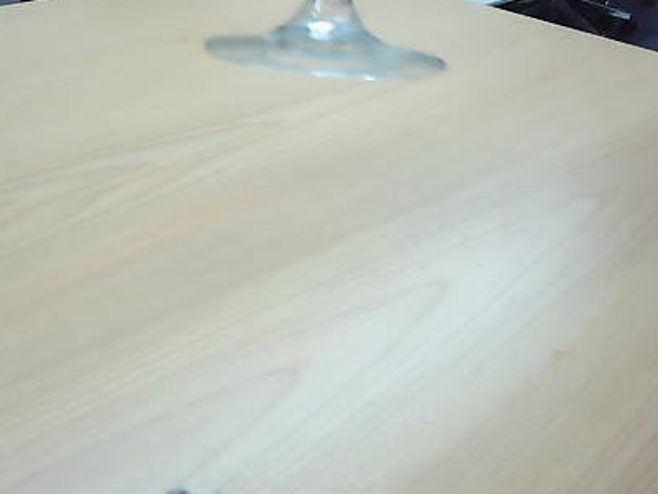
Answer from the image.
What depth would a depth sensor at the camera report for point (54,307)? Use centimetres. -> 33.9
Point (148,43) — depth? Use centimetres. -> 64.5
What depth would a depth sensor at the camera report for point (95,338)? Use centimetres. -> 32.4
From where this photo was taken, how far away is point (609,61)? Use centimetres. -> 68.3
Tell me whether point (524,38) is closer to the camera than point (498,114). -> no
I want to know how far point (583,84) is from the camera. Use centimetres. -> 62.9
If I drew a straight line from point (95,338) to point (498,114), how long would it be? Use centimetres. -> 36.1
